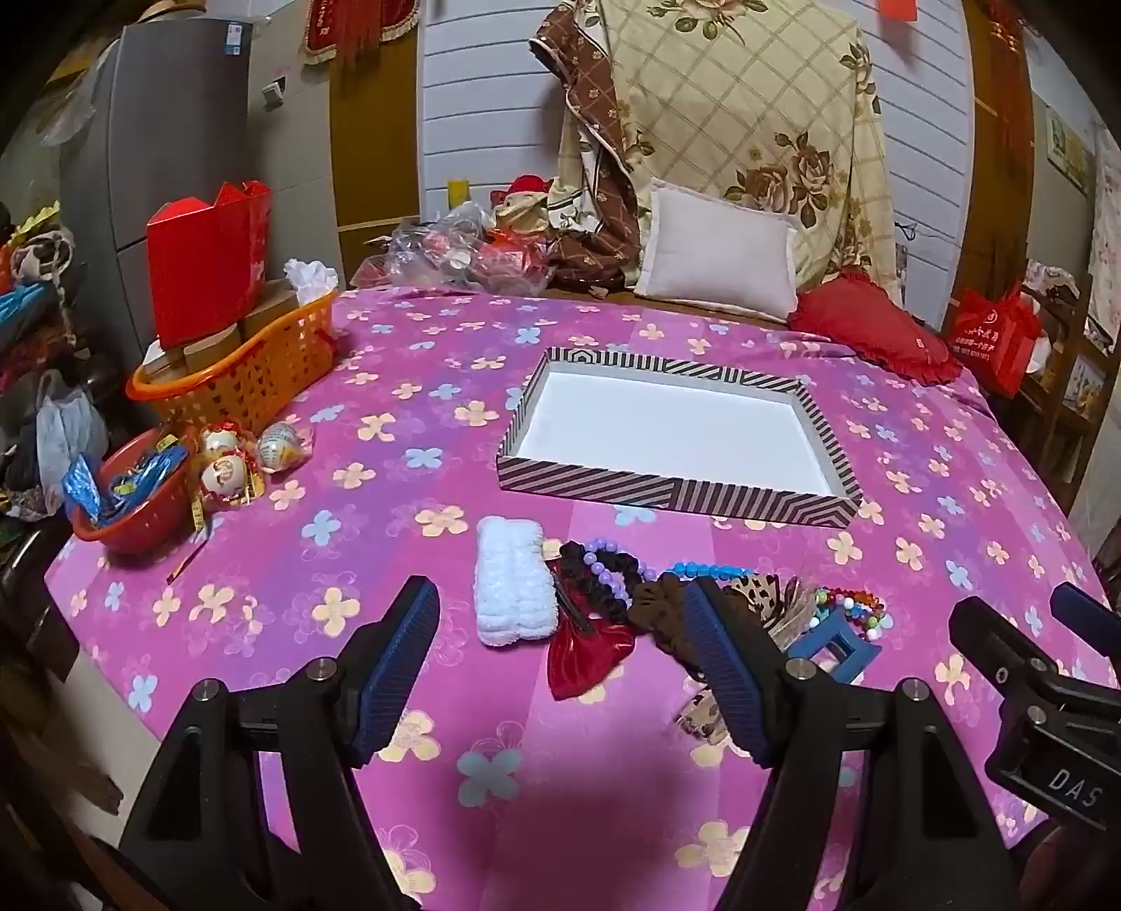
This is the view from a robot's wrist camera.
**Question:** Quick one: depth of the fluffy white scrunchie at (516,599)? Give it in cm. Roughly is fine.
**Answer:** 24 cm

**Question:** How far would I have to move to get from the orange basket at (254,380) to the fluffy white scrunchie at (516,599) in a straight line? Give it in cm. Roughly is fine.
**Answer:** 42 cm

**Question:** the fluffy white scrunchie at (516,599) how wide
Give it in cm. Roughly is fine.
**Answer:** 5 cm

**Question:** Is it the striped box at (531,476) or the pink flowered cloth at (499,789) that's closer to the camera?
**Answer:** the pink flowered cloth

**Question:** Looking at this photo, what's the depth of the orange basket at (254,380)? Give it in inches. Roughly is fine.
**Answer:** 16 in

